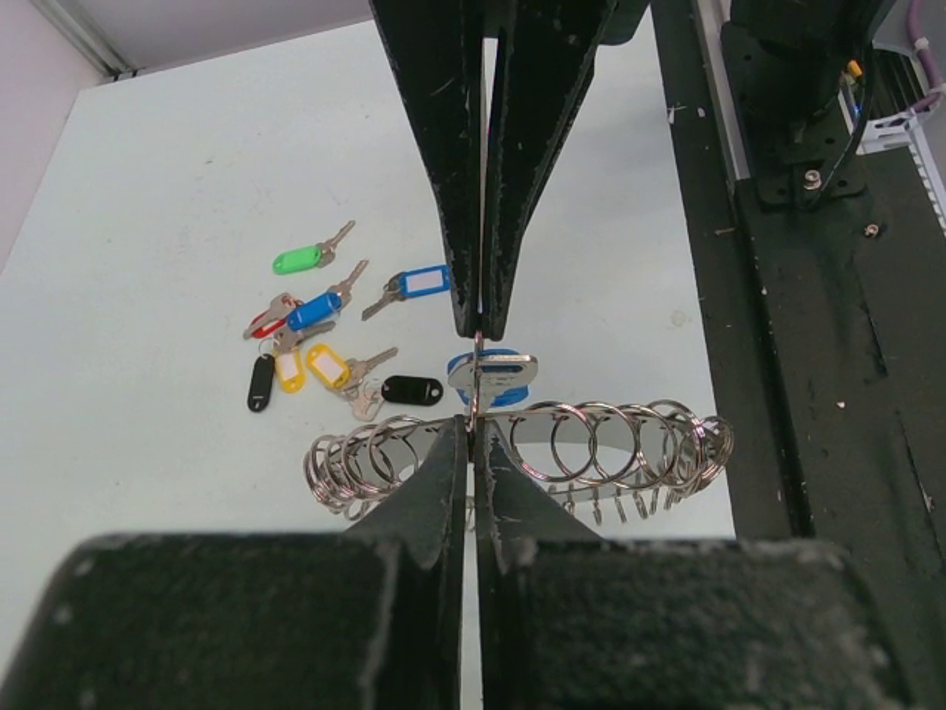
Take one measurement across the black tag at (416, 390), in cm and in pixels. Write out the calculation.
Physical span ≈ 4.7 cm
Edge pixels: (382, 387), (442, 393)
Span in pixels = √((442 − 382)² + (393 − 387)²) = 60 px
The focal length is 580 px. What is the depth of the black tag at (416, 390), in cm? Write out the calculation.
Distance = focal length × physical span / span in pixels = 580 × 4.7 / 60 = 45.4 cm
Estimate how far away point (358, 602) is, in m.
0.03
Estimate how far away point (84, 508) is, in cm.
46.8
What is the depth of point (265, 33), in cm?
73.2
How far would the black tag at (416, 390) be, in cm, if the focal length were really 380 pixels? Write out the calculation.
Distance = focal length × physical span / span in pixels = 380 × 4.7 / 60 = 29.8 cm
